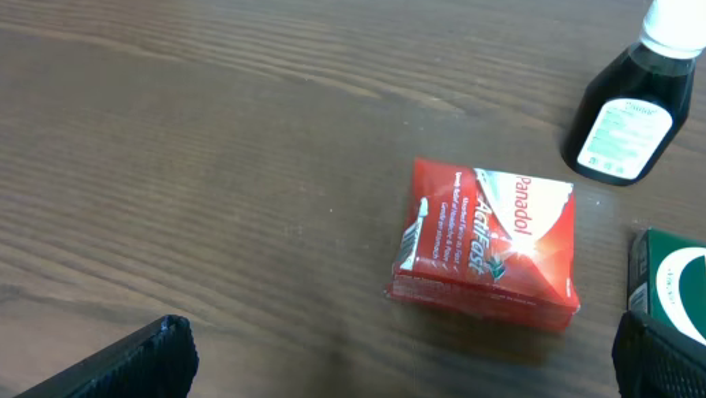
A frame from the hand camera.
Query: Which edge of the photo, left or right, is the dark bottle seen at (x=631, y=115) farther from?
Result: Left.
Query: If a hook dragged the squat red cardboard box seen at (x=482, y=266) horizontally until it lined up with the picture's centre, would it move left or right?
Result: Left.
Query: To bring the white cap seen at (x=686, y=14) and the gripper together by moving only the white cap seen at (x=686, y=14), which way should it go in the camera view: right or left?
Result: Left.
